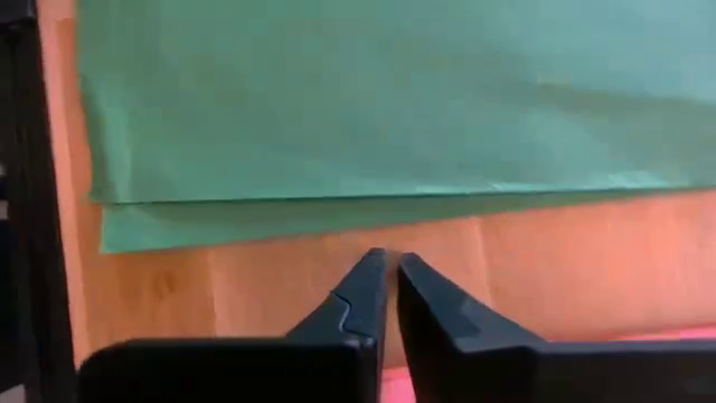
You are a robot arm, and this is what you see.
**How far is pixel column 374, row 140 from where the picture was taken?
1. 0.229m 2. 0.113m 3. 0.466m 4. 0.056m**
2. 0.113m

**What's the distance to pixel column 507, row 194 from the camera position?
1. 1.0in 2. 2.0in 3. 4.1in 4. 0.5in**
3. 4.1in

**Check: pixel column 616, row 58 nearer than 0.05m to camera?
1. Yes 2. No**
2. No

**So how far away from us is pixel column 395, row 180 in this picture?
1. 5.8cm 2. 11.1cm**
2. 11.1cm

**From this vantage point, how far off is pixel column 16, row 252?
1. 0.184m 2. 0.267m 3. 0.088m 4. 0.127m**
4. 0.127m

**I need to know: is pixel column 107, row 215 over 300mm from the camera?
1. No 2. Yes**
1. No

